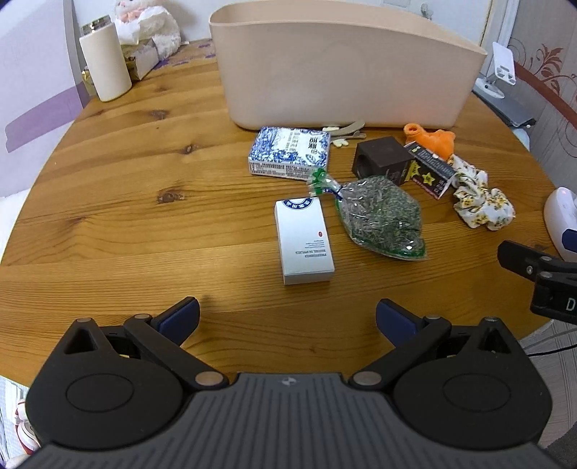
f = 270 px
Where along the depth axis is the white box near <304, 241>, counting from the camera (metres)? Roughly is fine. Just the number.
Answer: 0.18
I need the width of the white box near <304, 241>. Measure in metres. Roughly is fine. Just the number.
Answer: 0.03
